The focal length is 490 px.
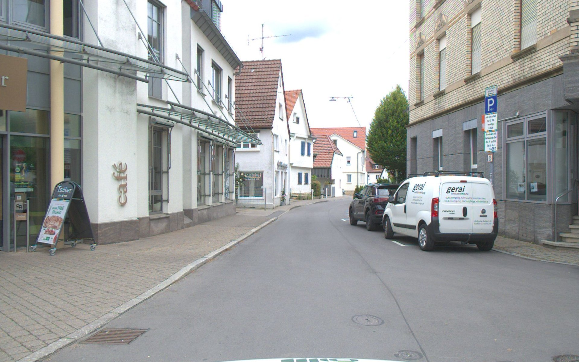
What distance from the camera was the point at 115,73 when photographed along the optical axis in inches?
452

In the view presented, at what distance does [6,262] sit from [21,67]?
141 inches

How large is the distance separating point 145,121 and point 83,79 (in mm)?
2127

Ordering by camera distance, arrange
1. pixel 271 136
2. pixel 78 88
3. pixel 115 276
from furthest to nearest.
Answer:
1. pixel 271 136
2. pixel 78 88
3. pixel 115 276

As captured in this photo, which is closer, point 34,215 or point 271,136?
point 34,215

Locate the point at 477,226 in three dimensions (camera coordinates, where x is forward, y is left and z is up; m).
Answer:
(11.07, -4.17, -1.05)

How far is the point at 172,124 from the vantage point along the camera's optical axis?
14.2 meters

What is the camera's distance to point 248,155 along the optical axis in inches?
1225

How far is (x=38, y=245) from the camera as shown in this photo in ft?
31.3

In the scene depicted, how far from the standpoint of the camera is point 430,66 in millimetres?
20410

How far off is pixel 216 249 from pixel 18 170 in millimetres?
4479

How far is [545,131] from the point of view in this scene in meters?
11.8

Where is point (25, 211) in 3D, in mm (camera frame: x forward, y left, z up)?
(9974, 5505, -644)

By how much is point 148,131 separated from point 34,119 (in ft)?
10.6

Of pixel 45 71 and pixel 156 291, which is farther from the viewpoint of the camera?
pixel 45 71

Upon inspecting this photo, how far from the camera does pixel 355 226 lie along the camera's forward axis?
18521 mm

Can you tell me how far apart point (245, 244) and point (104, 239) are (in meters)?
3.38

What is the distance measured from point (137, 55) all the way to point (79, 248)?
16.6ft

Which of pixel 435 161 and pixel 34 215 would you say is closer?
pixel 34 215

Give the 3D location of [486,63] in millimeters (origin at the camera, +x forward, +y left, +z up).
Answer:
(15269, -6042, 3435)

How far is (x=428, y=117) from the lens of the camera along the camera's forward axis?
20.5m

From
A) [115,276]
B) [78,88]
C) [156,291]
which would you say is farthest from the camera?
[78,88]

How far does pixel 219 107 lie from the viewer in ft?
69.3
